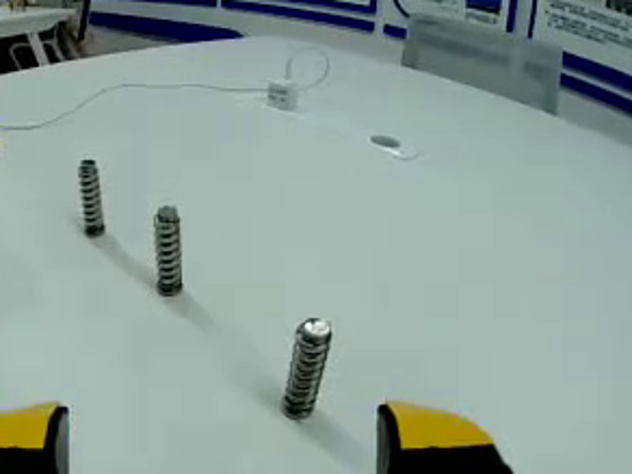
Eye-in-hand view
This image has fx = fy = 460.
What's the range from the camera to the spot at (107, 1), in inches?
140.7 inches

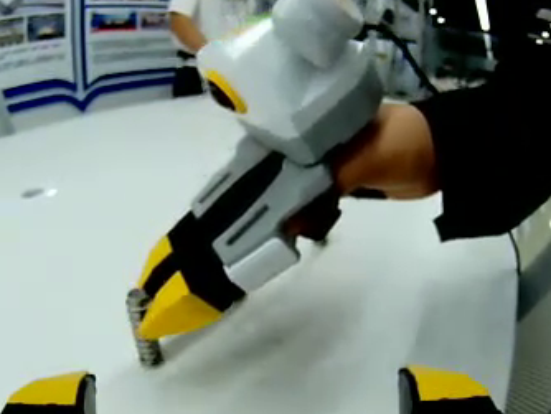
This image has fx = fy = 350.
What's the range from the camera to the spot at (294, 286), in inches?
11.6 inches

